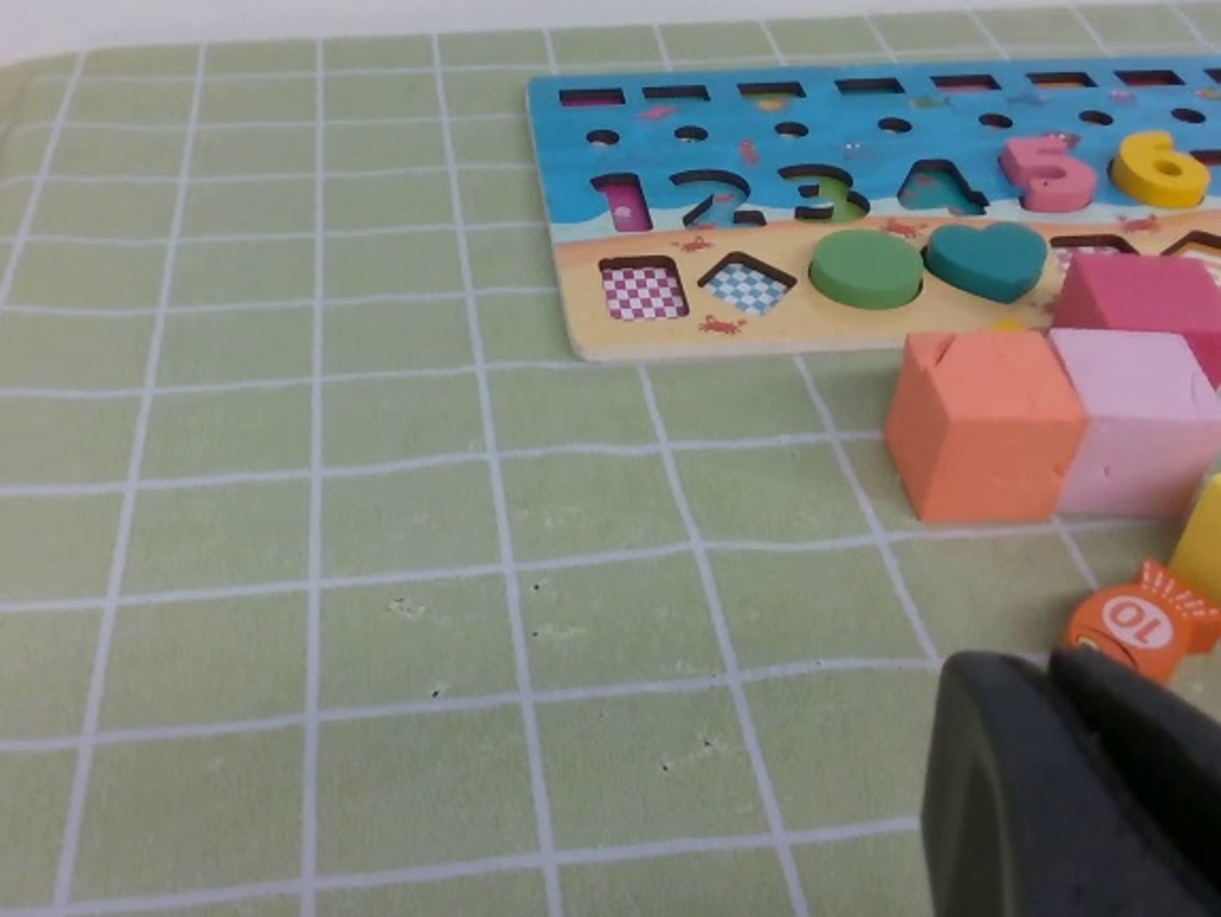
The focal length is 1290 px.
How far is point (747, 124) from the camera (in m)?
0.486
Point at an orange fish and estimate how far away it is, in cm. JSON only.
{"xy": [1151, 620], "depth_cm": 29.0}
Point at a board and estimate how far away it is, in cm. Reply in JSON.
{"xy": [737, 209], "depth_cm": 43.7}
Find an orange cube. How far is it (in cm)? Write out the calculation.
Pixel: (988, 422)
Endpoints: (885, 427), (1085, 427)
Size in pixels = 1085 − 885 = 200 px
True size ≈ 5.1 cm
Distance from the camera = focal length × true size / size in pixels = 1290 × 5.1 / 200 = 32.9 cm
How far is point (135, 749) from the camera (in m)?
0.272
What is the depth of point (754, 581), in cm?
31.0
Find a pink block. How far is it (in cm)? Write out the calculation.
Pixel: (1151, 443)
Endpoints: (1134, 332), (1134, 515)
Size in pixels = 515 − 332 = 183 px
True size ≈ 4.6 cm
Distance from the camera = focal length × true size / size in pixels = 1290 × 4.6 / 183 = 32.4 cm
